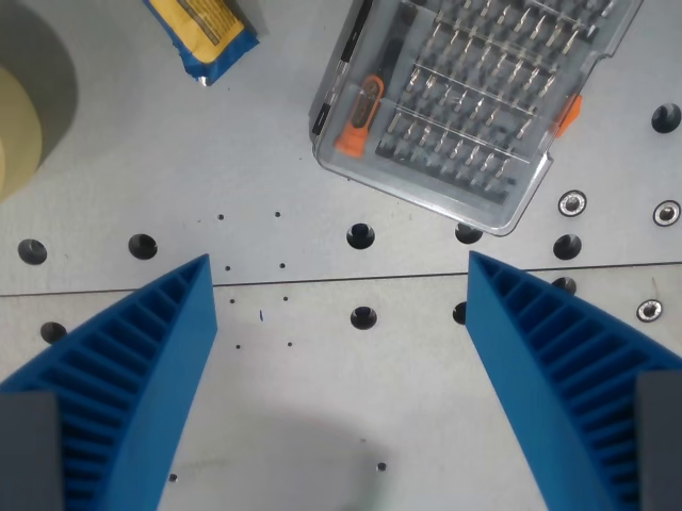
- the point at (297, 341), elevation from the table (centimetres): 0.0
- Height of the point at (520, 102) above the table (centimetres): 1.6
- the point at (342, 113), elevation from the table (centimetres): 1.5
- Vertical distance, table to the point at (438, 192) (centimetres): 1.6
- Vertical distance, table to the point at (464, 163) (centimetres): 1.6
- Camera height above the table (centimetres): 38.3
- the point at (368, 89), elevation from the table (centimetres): 1.6
